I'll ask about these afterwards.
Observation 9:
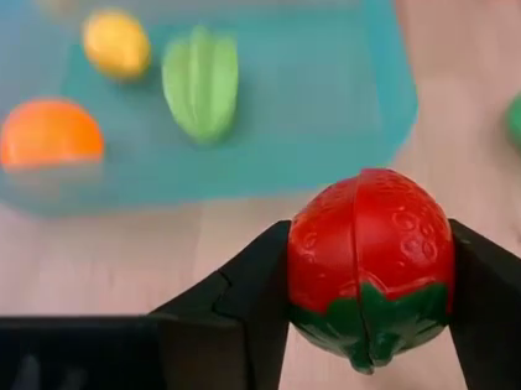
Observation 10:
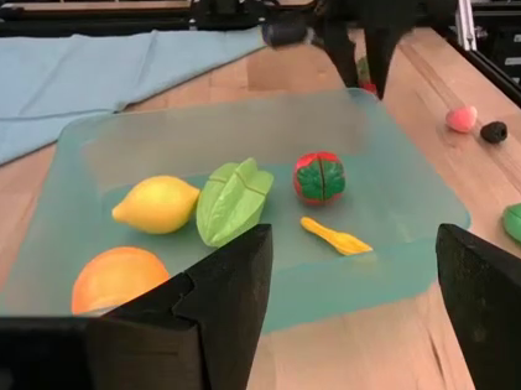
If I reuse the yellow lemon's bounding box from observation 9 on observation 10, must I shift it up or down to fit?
Down.
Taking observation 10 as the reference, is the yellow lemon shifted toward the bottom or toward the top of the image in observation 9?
Toward the top.
